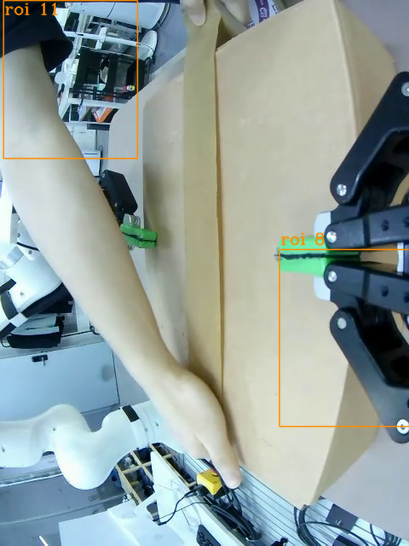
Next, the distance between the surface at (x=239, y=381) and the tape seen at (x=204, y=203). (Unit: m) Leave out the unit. 0.142
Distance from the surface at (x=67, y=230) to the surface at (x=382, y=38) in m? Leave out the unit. 0.321
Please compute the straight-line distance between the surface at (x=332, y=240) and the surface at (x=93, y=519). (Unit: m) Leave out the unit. 1.422
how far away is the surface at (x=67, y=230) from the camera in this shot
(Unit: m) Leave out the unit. 0.228
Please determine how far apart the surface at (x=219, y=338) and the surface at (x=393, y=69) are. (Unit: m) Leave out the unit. 0.264
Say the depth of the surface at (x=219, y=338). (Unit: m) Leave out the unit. 0.243
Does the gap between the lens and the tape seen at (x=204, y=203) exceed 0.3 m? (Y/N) N.
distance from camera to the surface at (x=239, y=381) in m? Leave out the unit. 0.224
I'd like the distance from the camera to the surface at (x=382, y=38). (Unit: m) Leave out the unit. 0.178
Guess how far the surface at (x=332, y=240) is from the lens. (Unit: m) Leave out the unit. 0.106
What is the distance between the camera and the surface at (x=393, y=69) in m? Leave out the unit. 0.172
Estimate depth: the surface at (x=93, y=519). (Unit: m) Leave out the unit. 0.906
